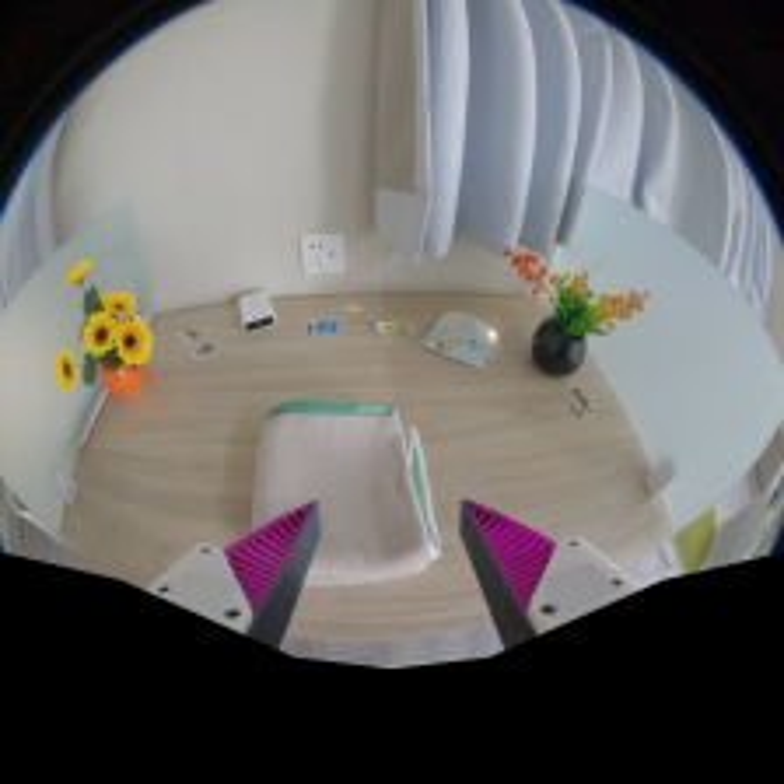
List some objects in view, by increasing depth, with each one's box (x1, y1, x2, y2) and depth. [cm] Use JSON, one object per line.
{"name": "folded white towel", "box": [252, 402, 441, 584], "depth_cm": 34.1}
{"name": "black round vase", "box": [532, 318, 588, 374], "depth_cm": 45.9}
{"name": "sticker", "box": [192, 343, 217, 360], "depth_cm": 49.4}
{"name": "small white box", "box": [238, 290, 276, 332], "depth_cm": 53.3}
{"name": "sticker", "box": [374, 322, 416, 343], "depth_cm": 54.9}
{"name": "white wall socket", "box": [301, 234, 346, 276], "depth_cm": 56.1}

